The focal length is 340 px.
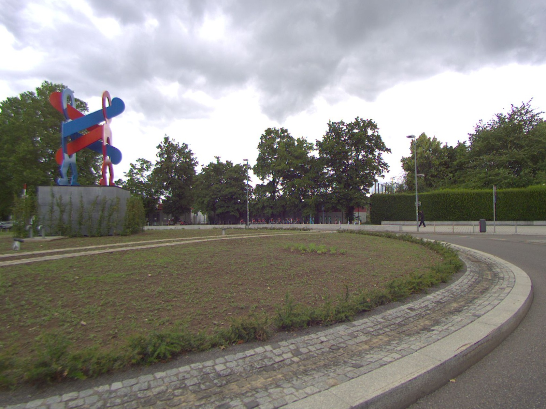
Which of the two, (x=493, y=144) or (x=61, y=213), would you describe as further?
(x=493, y=144)

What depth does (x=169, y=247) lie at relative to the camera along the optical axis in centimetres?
1044

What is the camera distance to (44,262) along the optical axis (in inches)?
293

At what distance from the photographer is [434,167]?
52.8 m

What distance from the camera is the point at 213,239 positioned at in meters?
12.9

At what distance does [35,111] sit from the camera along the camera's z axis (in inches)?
1922

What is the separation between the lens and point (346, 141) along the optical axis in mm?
48479

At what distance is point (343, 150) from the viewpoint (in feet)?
145

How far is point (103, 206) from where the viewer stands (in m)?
16.5

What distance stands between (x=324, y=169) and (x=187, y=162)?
29.9m

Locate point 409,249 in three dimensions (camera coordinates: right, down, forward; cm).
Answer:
(518, 164, 1262)

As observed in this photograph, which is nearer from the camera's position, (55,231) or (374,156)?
(55,231)

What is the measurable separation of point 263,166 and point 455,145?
2866 centimetres

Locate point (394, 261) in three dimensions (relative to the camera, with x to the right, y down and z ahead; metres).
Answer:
(3.36, 1.51, 9.17)

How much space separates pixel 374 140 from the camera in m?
45.4

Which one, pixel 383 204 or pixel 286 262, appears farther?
pixel 383 204

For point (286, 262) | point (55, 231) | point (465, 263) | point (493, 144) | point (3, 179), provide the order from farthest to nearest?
point (3, 179), point (493, 144), point (55, 231), point (465, 263), point (286, 262)

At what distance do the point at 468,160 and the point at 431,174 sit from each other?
1056 centimetres

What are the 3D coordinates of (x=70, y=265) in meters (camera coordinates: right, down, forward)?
(-4.23, 1.23, 7.13)

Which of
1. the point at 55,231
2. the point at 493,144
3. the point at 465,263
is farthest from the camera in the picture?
the point at 493,144

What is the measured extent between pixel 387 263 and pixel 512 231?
75.6ft

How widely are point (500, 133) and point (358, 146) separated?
1746cm

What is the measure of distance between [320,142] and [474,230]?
24.0m
